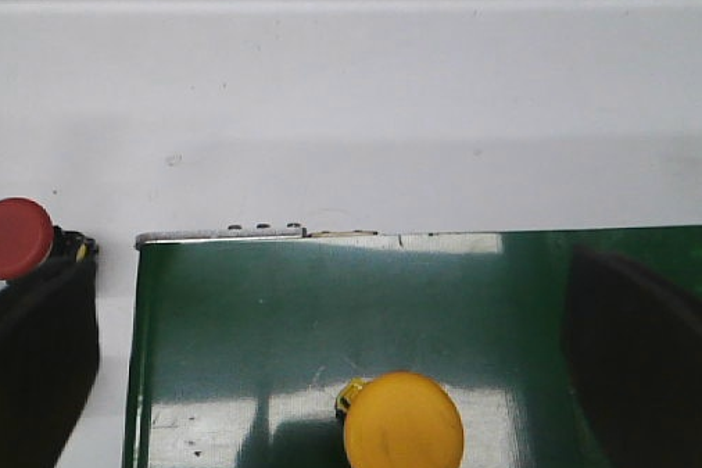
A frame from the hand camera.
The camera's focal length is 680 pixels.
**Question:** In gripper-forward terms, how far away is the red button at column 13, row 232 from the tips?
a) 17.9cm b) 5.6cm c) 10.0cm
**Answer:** a

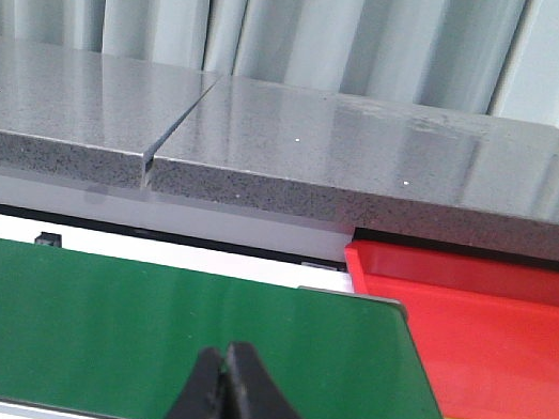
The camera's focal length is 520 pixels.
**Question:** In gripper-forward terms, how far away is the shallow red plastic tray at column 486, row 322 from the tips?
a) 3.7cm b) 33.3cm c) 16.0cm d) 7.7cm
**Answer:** b

